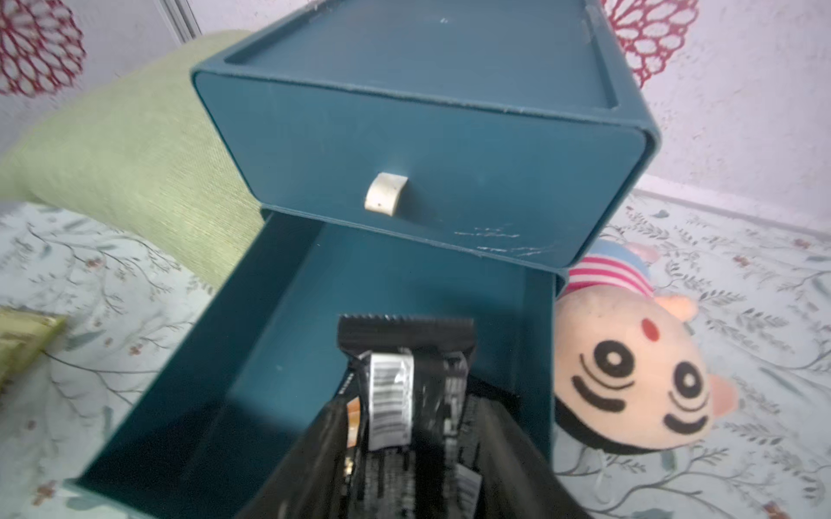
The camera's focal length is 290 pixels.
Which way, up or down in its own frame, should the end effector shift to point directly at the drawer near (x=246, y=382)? In the gripper frame, the vertical direction toward the drawer near (x=246, y=382) is down.
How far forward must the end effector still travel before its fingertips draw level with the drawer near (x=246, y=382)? Around 73 mm to go.
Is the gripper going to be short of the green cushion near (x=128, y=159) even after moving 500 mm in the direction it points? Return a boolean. false
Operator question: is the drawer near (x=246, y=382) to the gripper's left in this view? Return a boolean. true
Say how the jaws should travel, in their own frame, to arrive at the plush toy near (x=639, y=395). Measured from the fingertips in gripper coordinates, the plush toy near (x=639, y=395) lies 139 mm to the right, 64 mm down and 62 mm forward.
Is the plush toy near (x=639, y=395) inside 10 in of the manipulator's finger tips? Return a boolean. true
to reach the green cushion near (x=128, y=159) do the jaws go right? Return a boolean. false
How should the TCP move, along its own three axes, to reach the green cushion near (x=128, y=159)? Move 268 mm to the left, 41 mm up and 215 mm forward.
